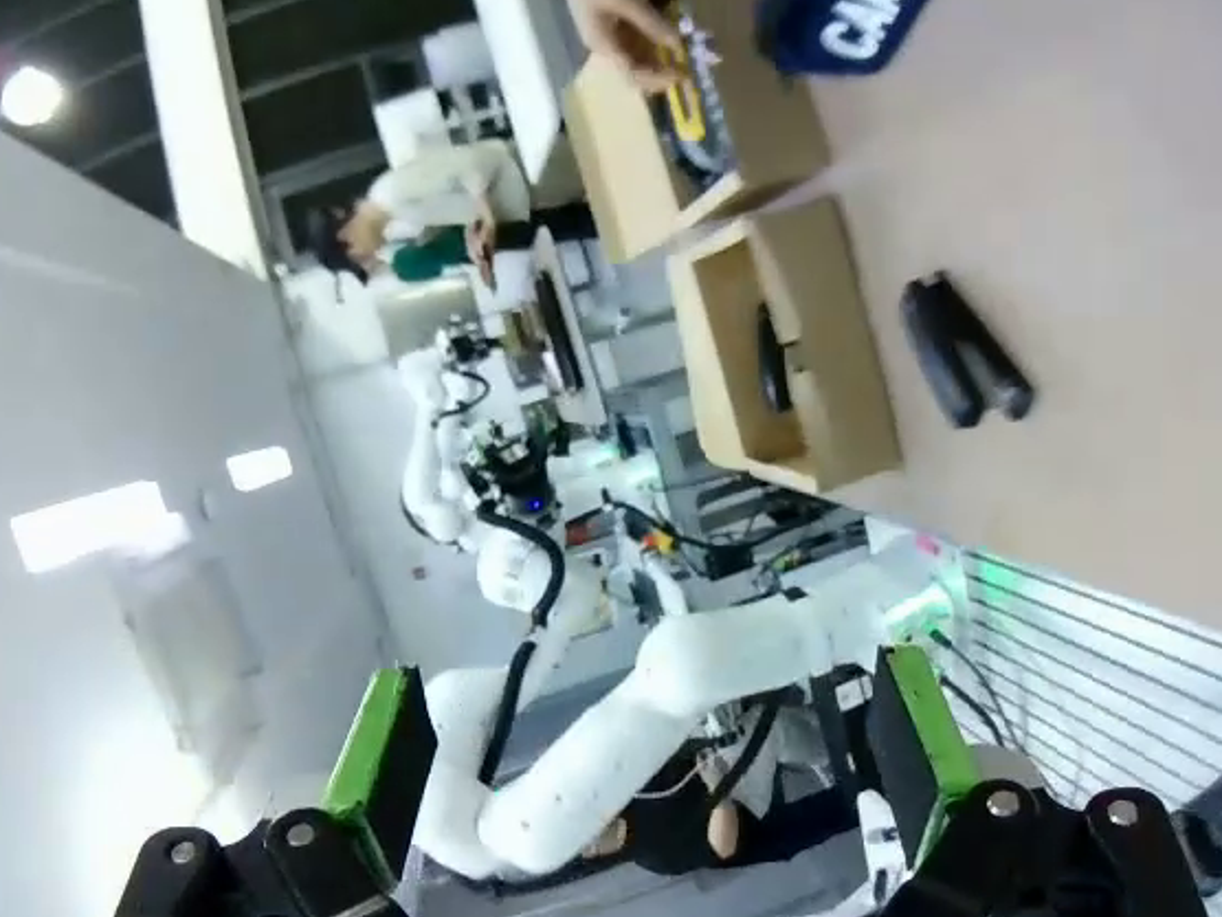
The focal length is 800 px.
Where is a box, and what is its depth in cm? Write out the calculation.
Location: (787, 260)
Edge pixels: (743, 218), (812, 494)
Span in pixels = √((812 − 743)² + (494 − 218)²) = 284 px
Physical span ≈ 24.3 cm
Distance from the camera = focal length × physical span ÷ span in pixels = 800 × 24.3 ÷ 284 = 68.5 cm
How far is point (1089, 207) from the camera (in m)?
0.360
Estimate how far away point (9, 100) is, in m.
3.857
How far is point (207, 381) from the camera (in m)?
3.853
